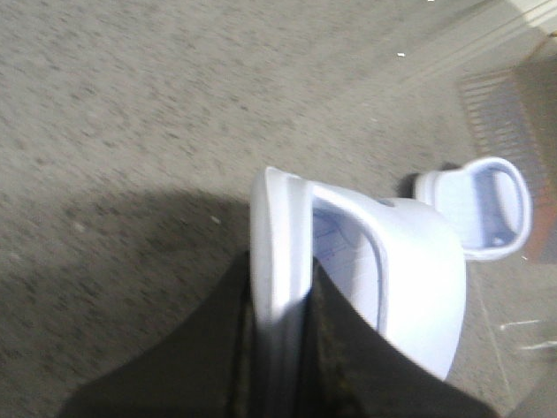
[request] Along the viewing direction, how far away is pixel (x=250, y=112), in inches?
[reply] Looks like 11.1 in.
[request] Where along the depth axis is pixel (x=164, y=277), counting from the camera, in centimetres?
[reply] Its depth is about 21.0 cm.
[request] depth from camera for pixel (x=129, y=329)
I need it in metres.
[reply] Roughly 0.192 m from the viewpoint.
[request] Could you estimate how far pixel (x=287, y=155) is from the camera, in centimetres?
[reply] Roughly 29.5 cm.
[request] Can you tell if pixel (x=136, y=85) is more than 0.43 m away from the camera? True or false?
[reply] False
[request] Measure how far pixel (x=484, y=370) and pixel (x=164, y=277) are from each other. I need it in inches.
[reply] Straight line: 12.4 in.
